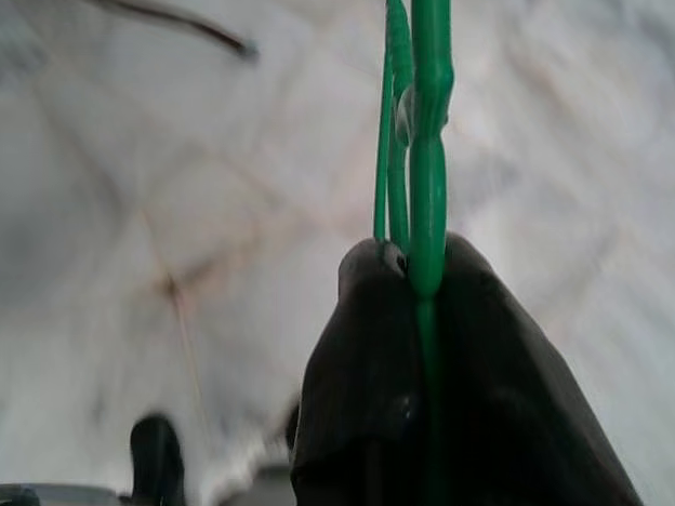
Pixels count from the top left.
* **the spot at pixel (619, 270) range from camera:** 67 cm
* **the spot at pixel (619, 270) ↔ the spot at pixel (31, 189) distance:** 103 cm
* **the spot at pixel (279, 261) camera depth:** 69 cm
